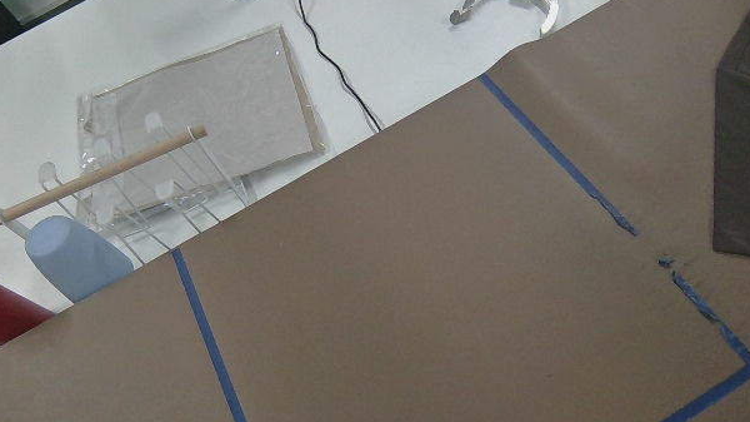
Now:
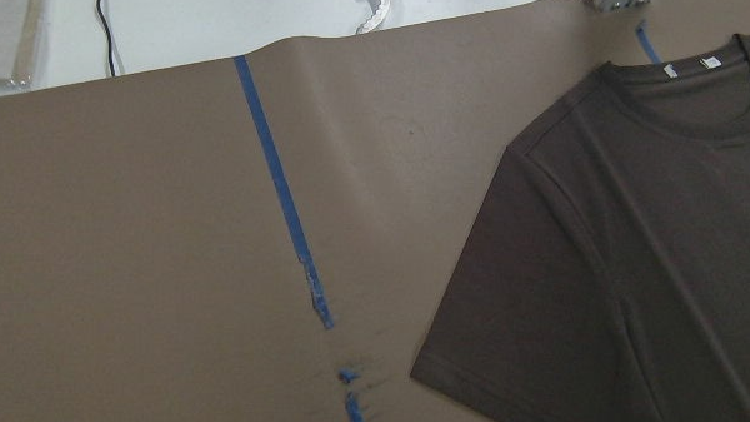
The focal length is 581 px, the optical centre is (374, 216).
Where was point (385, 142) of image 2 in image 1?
[618, 97]
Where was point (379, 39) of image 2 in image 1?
[578, 27]
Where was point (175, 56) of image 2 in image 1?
[412, 98]
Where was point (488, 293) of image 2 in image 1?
[749, 178]
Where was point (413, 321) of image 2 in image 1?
[698, 213]
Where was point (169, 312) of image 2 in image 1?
[517, 254]
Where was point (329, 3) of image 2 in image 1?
[507, 19]
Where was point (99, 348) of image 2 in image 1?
[482, 289]
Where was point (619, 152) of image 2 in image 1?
out of view
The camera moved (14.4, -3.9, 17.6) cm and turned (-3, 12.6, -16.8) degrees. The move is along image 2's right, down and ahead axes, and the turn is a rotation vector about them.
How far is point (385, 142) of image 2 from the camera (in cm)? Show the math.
Match in image 1: (618, 97)
Lens distortion: small
Without the rotation = (618, 97) rotated by (3, -12.6, 16.8) degrees = (508, 128)
Parallax in x = 508 - 385 = 123 px
Pixels from centre = 508 - 374 = 134 px
Depth = (focal length * move right - pixels from centre * move ahead) / parallax = (581 * 14.4 - 134 * 17.6) / 123 = (8366.4 - 2358.4) / 123 = 6008 / 123 = 48.8 cm
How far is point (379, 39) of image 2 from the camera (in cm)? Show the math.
Match in image 1: (578, 27)
Lens distortion: small
Without the rotation = (578, 27) rotated by (3, -12.6, 16.8) degrees = (494, 52)
Parallax in x = 494 - 379 = 115 px
Pixels from centre = 494 - 374 = 120 px
Depth = (focal length * move right - pixels from centre * move ahead) / parallax = (581 * 14.4 - 120 * 17.6) / 115 = (8366.4 - 2112) / 115 = 6254.4 / 115 = 54.4 cm
